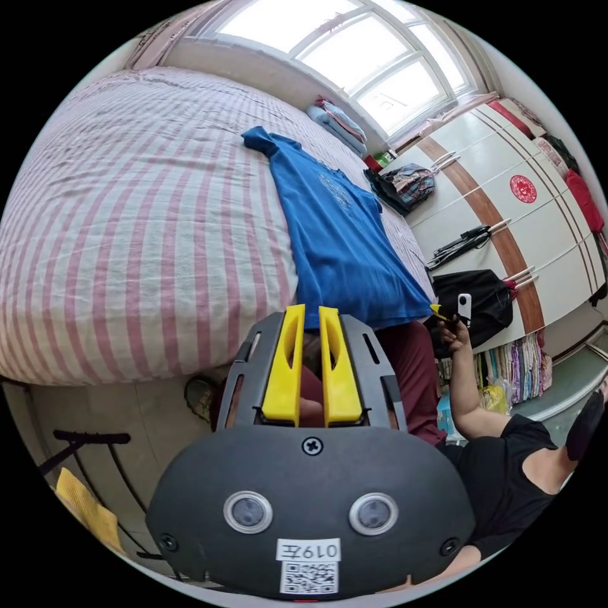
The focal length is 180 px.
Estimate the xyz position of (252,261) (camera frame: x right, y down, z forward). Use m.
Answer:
(-0.104, -0.093, 0.328)

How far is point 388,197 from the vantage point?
4.289 feet

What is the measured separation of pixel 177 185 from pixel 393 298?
2.473ft

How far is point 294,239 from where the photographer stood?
41.1 centimetres

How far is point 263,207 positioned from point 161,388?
99.1 centimetres

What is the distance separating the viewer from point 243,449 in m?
0.046

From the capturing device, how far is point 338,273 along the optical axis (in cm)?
45.5

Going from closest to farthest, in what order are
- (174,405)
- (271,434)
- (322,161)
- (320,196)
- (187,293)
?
(271,434), (187,293), (320,196), (174,405), (322,161)

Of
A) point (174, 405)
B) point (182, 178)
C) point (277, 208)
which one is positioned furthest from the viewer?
point (174, 405)

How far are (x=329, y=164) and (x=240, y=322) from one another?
1127mm

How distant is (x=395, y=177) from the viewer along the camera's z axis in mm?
2219

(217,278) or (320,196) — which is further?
(320,196)

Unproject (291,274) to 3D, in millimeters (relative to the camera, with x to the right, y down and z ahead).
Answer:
(-32, -75, 378)

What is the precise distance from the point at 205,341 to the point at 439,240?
2916mm

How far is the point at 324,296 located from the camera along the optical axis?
417 millimetres

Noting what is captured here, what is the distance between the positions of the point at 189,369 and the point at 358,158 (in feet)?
8.854

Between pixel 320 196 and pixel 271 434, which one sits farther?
pixel 320 196

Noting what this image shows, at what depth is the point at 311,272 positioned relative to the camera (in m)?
0.399

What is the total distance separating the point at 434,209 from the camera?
6.594 feet

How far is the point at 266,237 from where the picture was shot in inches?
14.52

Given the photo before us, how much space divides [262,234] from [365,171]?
1.705 m

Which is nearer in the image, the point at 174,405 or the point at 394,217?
the point at 174,405

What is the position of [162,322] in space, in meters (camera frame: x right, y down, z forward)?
(-0.207, 0.019, 0.207)
